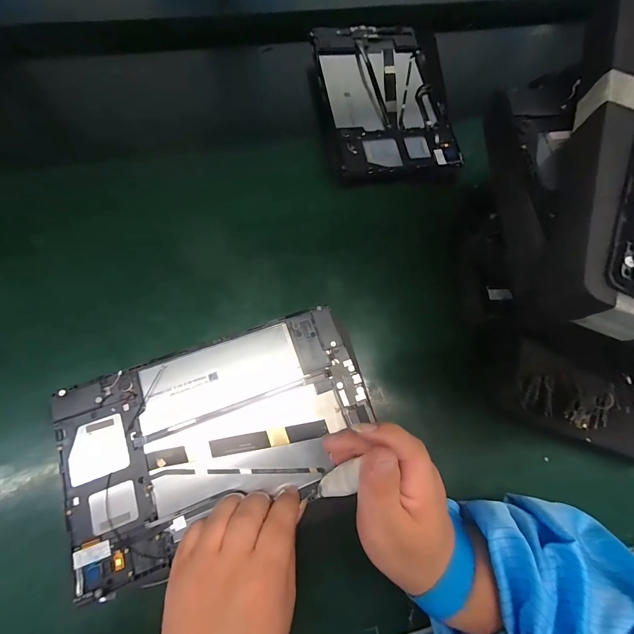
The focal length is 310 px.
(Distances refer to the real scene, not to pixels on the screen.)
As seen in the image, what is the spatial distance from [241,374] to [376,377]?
4.99 inches

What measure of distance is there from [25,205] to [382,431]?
18.34 inches

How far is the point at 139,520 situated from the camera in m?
0.228

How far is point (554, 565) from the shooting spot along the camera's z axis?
0.628 ft

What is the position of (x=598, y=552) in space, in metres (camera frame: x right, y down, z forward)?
(0.192, 0.160, 0.211)

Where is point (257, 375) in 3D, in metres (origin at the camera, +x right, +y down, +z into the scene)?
(-0.052, 0.051, 0.270)

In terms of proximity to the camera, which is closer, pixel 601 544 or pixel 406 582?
pixel 406 582

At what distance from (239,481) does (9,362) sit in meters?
0.243

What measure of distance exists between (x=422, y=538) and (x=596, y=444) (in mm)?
212

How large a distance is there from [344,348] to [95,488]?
221mm

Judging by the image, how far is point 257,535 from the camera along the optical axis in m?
0.199

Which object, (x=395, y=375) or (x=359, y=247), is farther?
(x=359, y=247)

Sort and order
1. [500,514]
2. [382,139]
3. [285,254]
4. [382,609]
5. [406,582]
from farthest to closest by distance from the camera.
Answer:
[382,139] → [285,254] → [382,609] → [500,514] → [406,582]

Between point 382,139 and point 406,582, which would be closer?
point 406,582

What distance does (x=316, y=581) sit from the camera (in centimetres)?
25.2

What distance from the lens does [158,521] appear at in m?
0.229

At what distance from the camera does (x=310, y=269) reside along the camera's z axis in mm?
329

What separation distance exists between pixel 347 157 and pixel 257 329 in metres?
0.226

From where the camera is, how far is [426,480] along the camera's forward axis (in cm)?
18.5

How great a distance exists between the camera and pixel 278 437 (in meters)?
0.254

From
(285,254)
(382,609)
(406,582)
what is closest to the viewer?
(406,582)

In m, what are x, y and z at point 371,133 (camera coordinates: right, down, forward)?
(0.065, -0.219, 0.371)

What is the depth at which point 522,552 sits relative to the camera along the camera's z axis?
186mm
